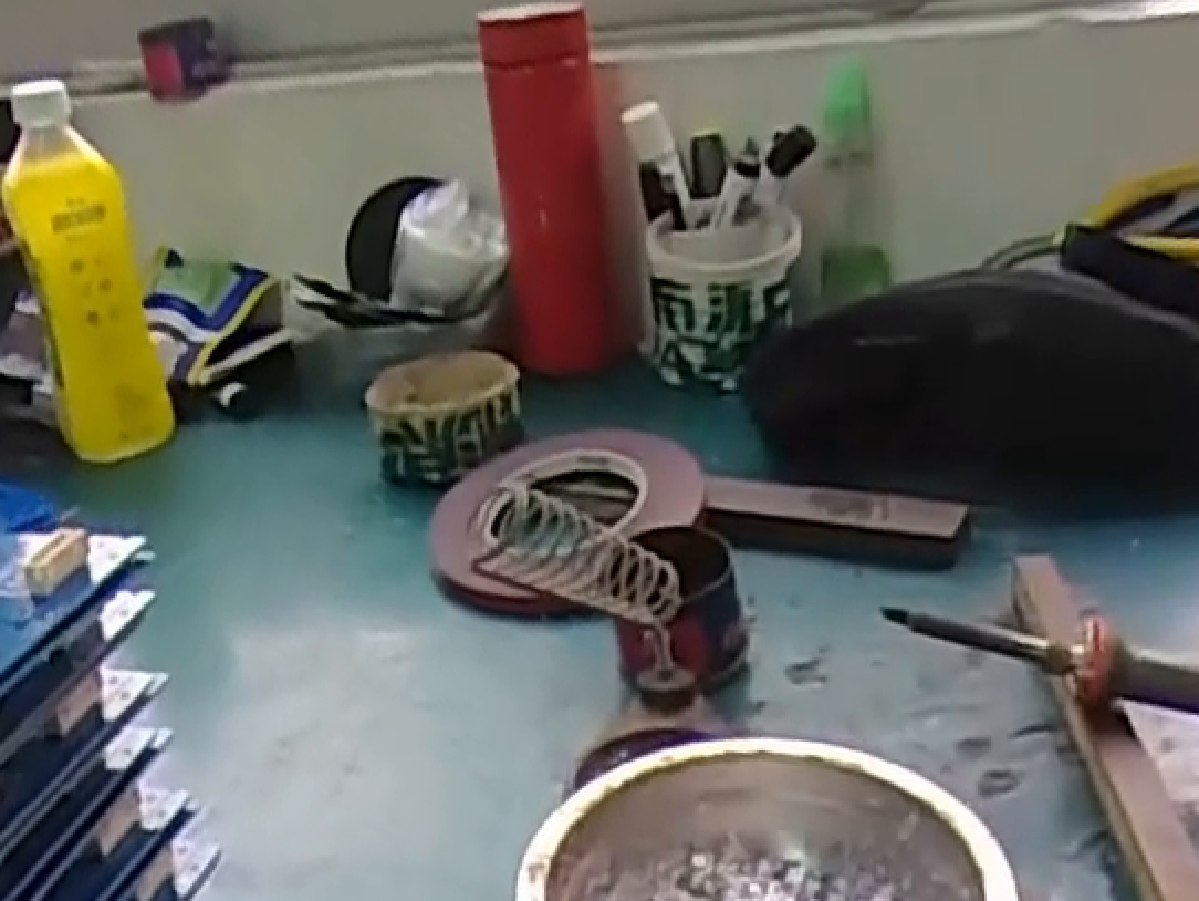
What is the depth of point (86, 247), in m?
0.793
